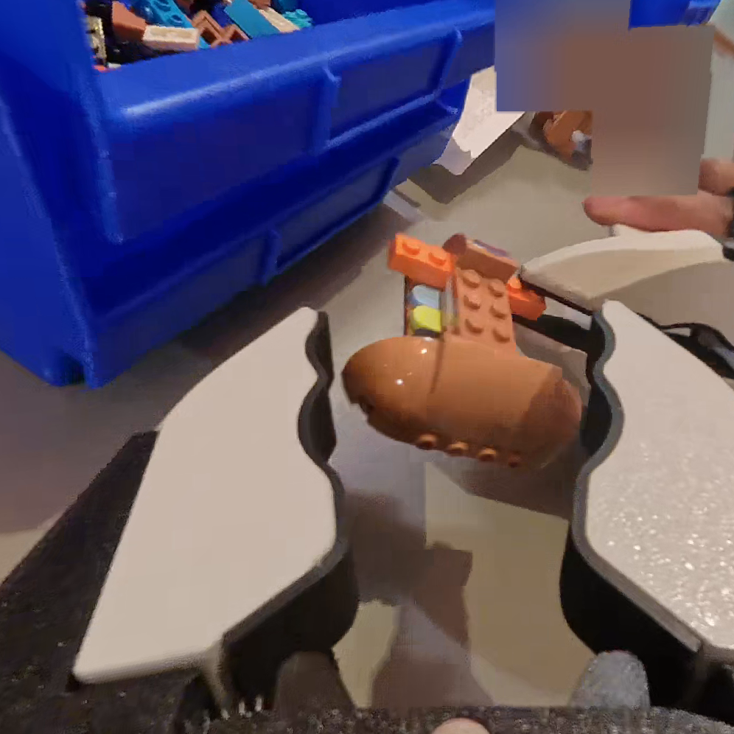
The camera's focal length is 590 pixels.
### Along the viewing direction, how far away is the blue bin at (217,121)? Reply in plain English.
4.7 in from the camera.

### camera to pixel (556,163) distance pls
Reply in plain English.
Roughly 15.7 in.

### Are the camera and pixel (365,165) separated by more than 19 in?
no

